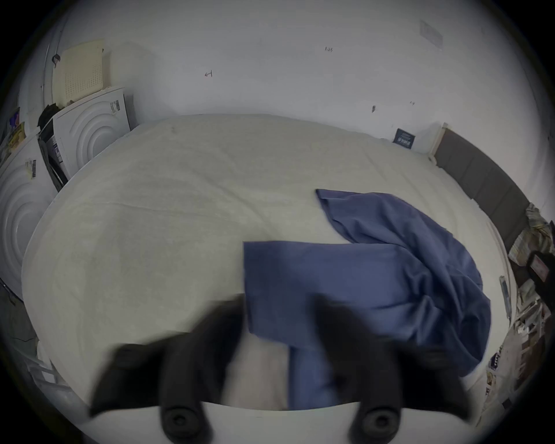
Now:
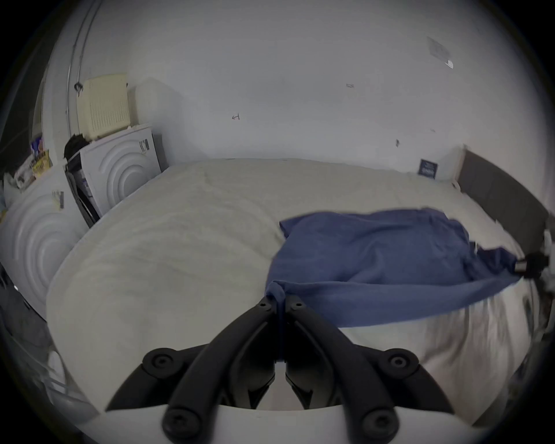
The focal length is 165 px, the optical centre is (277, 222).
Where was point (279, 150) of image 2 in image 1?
[251, 107]
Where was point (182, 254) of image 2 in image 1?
[136, 192]
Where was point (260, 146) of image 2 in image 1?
[230, 102]
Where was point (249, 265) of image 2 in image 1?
[198, 194]
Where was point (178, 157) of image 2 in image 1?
[148, 117]
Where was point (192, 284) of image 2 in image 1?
[140, 216]
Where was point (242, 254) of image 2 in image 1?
[192, 186]
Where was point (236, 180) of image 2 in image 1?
[201, 129]
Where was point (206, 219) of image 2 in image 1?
[164, 161]
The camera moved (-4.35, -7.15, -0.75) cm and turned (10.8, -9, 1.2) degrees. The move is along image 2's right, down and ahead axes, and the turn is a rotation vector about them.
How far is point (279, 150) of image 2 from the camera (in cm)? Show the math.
Same point in image 1: (251, 107)
Lens distortion: too large to triangulate
Depth ≈ 91.6 cm
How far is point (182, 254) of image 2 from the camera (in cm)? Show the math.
Same point in image 1: (136, 192)
Lens distortion: too large to triangulate
Depth ≈ 30.6 cm
